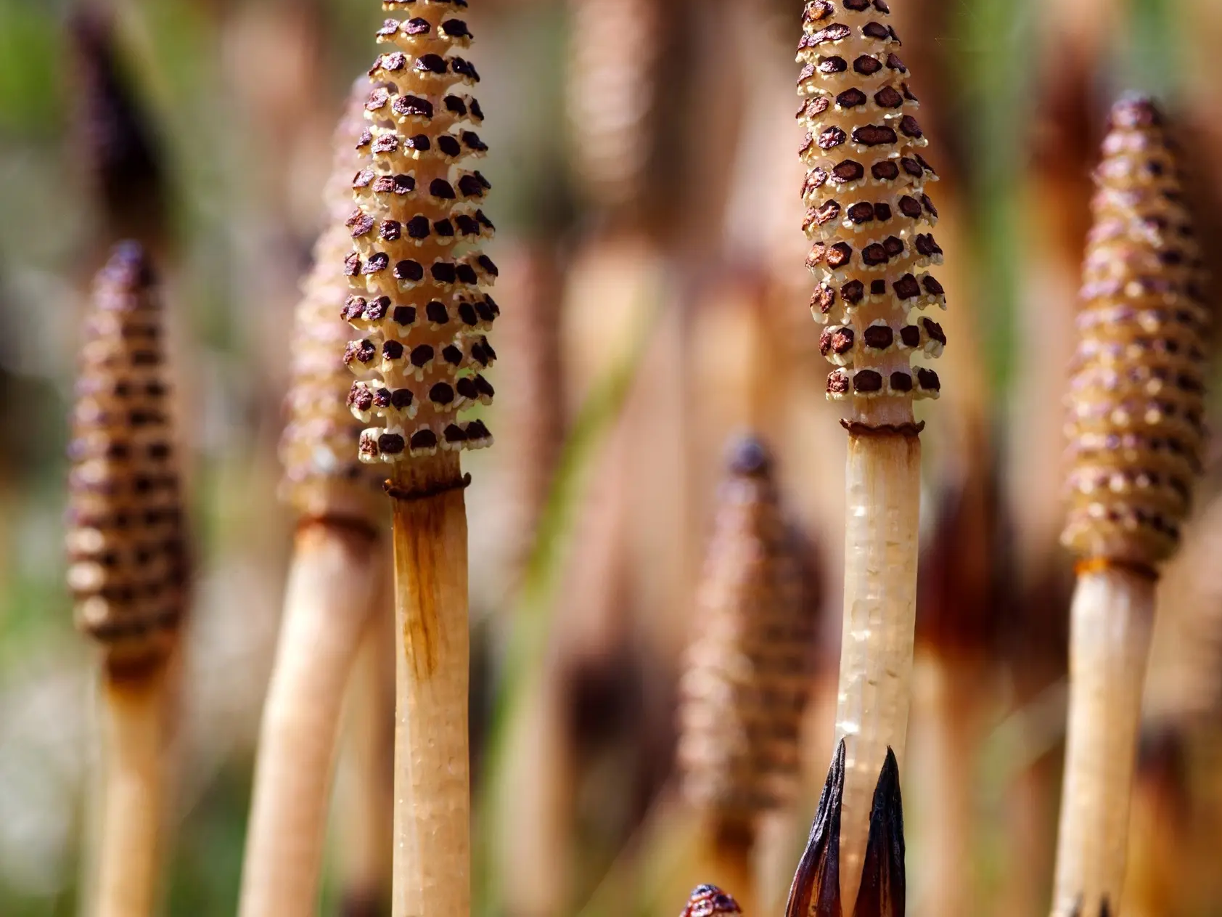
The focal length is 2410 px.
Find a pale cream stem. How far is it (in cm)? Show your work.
Location: (878, 621)
Edges: (857, 881), (887, 433)
Span in the image = √((887 - 857)² + (881 - 433)²) = 449 px
True span ≈ 2.8 cm
Distance = focal length × true span / span in the image = 2410 × 2.8 / 449 = 15.0 cm
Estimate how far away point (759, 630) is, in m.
0.181
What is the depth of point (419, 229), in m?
0.142
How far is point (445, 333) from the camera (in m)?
0.144
